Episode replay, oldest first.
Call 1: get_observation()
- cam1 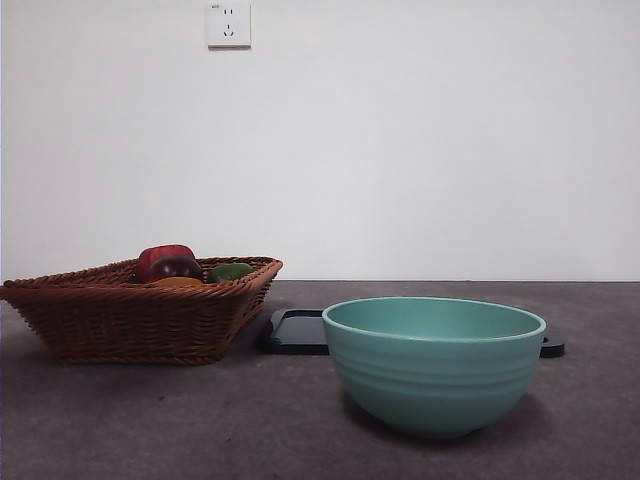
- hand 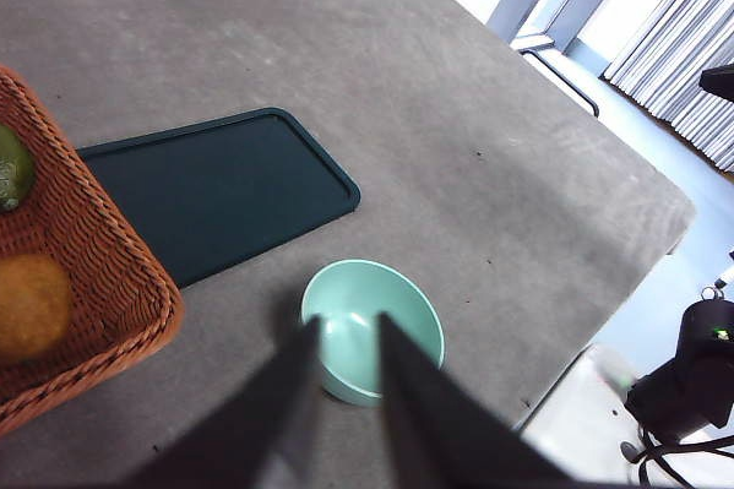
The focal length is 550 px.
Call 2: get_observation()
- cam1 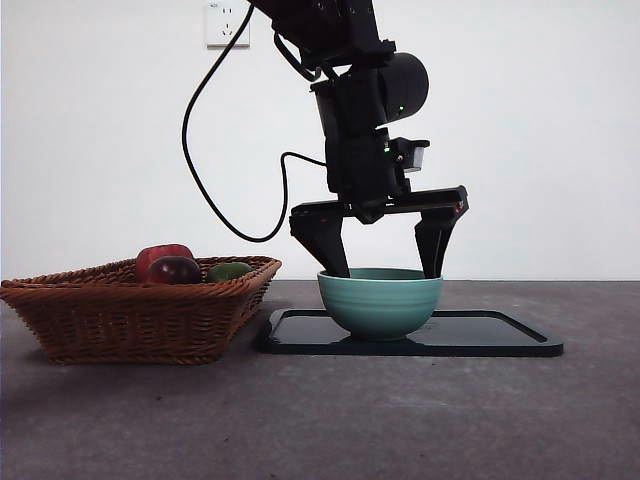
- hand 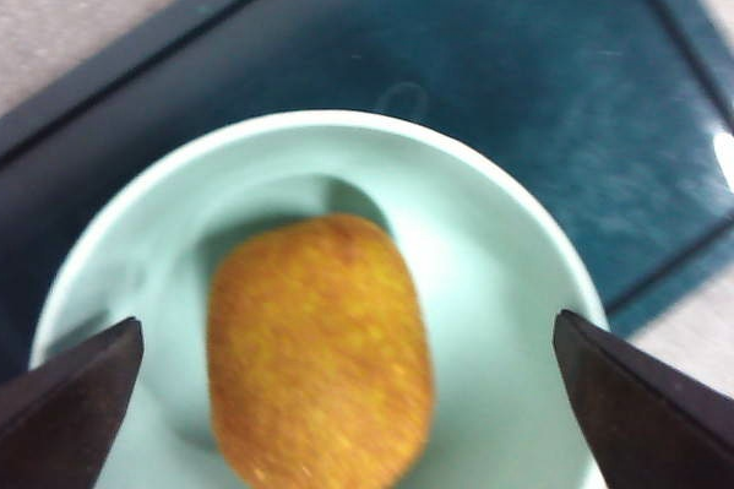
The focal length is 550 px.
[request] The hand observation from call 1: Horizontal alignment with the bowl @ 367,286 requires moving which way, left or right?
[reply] Right
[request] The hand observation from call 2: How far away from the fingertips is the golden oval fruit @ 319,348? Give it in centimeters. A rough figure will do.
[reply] 1 cm
